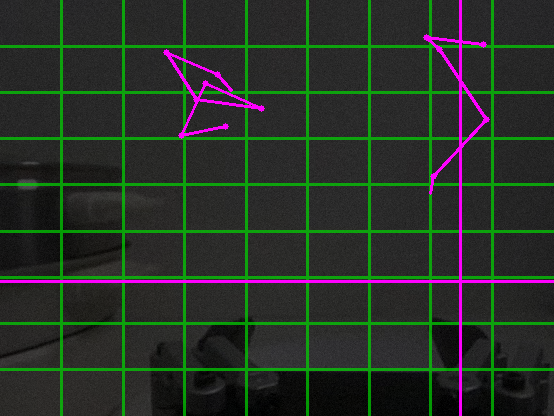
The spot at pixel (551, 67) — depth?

24.7 inches

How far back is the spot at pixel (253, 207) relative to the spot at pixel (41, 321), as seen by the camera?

13.9 inches

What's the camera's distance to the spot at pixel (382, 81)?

26.1 inches

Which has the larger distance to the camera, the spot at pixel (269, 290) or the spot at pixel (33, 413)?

The spot at pixel (269, 290)

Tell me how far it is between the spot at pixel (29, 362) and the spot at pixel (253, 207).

15.9 inches

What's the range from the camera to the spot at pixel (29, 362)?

13.5 inches

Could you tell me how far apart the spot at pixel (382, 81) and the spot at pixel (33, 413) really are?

22.1 inches

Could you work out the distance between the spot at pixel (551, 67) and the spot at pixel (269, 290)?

20.5 inches

